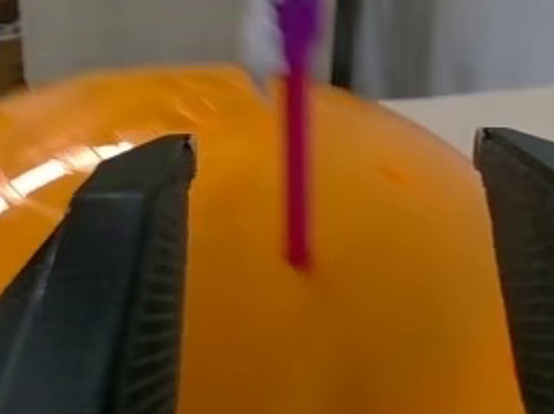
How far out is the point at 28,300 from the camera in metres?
0.07

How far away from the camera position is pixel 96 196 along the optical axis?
0.08 m

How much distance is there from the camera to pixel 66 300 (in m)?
0.07

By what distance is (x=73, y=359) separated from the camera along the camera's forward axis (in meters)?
0.06

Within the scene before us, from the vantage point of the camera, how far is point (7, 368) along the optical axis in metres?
0.06

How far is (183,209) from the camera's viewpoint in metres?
0.09

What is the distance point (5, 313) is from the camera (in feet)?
0.23

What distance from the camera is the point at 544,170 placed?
8.2 cm
